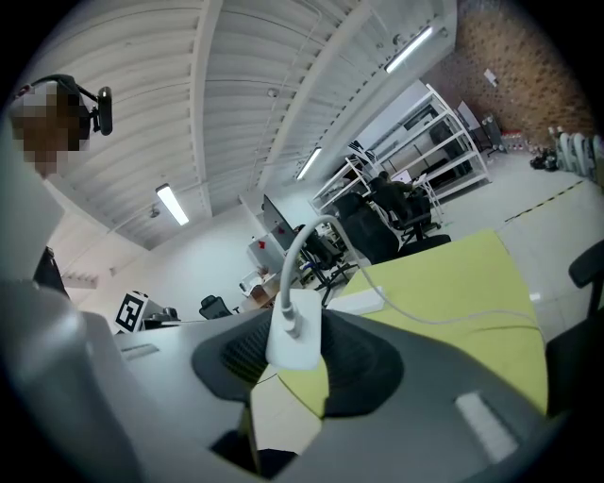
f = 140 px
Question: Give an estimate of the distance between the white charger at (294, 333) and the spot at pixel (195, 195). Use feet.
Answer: about 10.7 ft

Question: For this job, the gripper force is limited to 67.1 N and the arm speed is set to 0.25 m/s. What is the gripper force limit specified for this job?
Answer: 67.1 N

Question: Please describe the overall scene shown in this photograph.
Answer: The photograph shows a wide-angle, tilted view of an indoor workspace with a white ribbed ceiling and bright strip lights. Parts of a grey gripper occupy the foreground, with a white block-shaped device and its cable in front of them. Office chairs, white shelving and a brown textured wall appear in the background.

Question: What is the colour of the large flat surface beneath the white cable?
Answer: The surface is yellow-green.

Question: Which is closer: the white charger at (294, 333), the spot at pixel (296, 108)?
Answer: the white charger at (294, 333)

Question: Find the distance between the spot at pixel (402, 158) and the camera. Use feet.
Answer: about 10.9 ft

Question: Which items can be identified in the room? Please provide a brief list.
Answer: Office chairs, shelving, ceiling lights, a work surface, a white cable, a black-and-white marker

